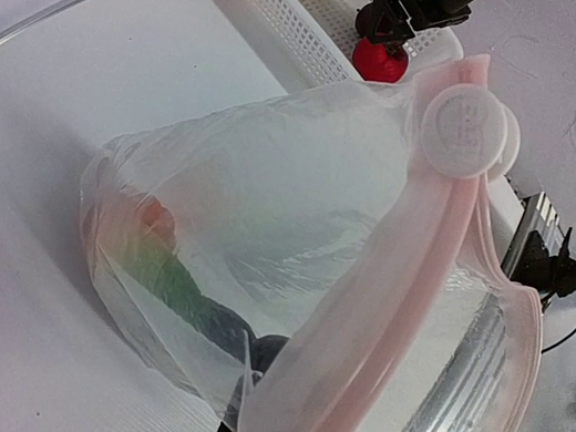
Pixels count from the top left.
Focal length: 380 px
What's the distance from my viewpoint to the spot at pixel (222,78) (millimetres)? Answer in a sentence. The distance between the lens and the spot at pixel (222,78) is 438 millimetres.
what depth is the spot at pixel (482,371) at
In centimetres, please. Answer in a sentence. The distance from the camera to the spot at pixel (482,371) is 49.7 centimetres.
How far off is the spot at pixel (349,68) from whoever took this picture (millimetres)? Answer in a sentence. The depth of the spot at pixel (349,68) is 388 millimetres.
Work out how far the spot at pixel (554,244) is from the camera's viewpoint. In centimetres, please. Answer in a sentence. The estimated depth of the spot at pixel (554,244) from the camera is 64.7 centimetres.
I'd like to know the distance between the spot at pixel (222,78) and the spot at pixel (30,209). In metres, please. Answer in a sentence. The Euclidean distance from the spot at pixel (222,78) to the spot at pixel (30,209) measures 0.272 metres.
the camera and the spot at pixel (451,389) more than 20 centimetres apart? yes
